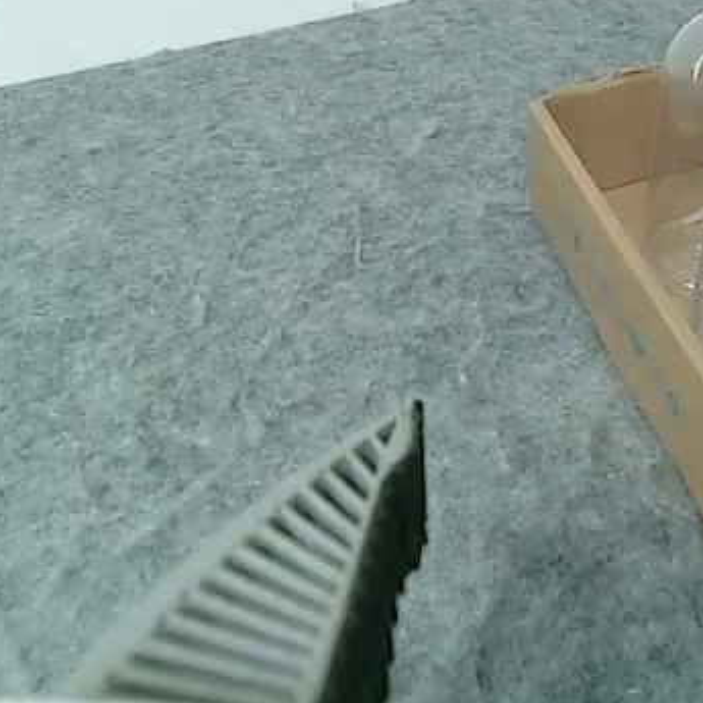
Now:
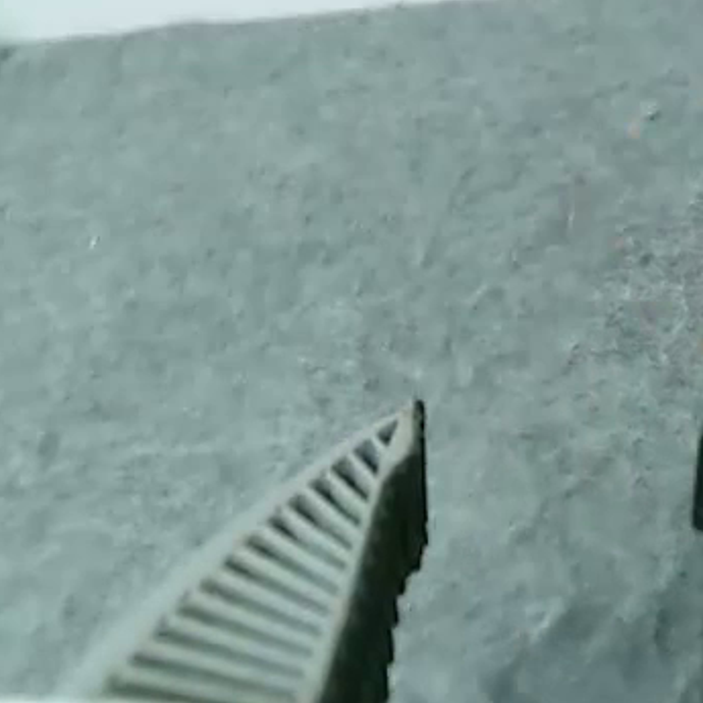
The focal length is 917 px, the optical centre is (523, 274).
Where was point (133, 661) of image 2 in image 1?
on the gripper
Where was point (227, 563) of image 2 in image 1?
on the gripper
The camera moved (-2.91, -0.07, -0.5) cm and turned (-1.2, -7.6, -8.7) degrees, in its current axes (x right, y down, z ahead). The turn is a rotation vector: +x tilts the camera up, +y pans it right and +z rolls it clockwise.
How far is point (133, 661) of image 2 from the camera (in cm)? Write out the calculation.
In image 1: it moves with the camera, so can't triangulate
Depth by eye ~ 8.2 cm
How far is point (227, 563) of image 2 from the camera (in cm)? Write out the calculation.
In image 1: it moves with the camera, so can't triangulate
Depth by eye ~ 9.4 cm
